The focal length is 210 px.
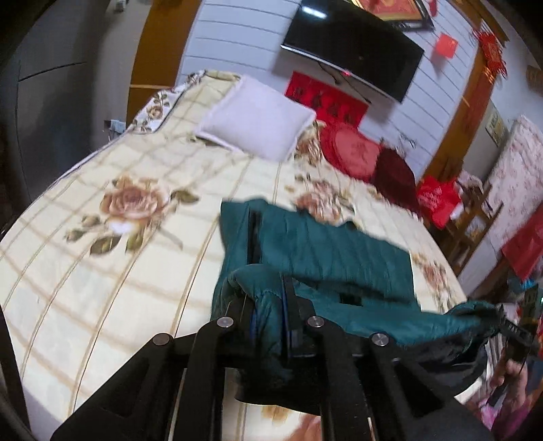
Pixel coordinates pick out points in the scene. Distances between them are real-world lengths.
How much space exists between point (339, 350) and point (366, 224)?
2.173 ft

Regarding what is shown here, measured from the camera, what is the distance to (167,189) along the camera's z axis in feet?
1.460

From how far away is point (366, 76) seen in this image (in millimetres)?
795

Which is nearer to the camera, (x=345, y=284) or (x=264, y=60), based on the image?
(x=345, y=284)

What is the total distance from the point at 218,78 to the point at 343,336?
1.124 m

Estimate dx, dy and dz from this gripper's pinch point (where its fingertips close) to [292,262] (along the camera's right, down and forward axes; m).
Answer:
(0.031, 0.018, 0.185)

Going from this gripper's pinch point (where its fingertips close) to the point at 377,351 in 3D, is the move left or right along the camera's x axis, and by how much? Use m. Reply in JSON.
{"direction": "right", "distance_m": 0.039}

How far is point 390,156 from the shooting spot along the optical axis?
1135 mm

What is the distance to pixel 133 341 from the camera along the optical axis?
0.660 feet

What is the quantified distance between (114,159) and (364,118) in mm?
1271

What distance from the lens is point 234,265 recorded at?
0.315 metres

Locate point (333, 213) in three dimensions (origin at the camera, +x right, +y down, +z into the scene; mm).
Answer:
(189, -42, 620)

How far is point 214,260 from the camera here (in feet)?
1.168

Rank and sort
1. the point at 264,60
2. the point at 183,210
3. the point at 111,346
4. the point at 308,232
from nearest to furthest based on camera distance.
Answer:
the point at 111,346 → the point at 308,232 → the point at 183,210 → the point at 264,60

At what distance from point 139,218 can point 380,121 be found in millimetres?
1334

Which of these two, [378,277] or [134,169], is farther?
[134,169]

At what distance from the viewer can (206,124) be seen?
71.3cm

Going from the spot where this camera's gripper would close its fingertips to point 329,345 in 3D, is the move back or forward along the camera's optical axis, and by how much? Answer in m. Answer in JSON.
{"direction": "back", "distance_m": 0.065}

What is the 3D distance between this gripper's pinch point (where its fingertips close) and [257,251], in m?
0.181

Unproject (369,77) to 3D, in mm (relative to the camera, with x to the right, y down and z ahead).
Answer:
(514, -788, 797)

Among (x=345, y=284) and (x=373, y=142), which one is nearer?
(x=345, y=284)

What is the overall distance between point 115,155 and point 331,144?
3.379 feet

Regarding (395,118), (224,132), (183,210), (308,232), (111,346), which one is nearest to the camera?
(111,346)

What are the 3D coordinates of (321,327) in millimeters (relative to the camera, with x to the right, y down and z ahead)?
(20, 41, 76)

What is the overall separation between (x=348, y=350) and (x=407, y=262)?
490mm

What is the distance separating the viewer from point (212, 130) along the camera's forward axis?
0.723m

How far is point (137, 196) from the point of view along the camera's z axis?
39.9 centimetres
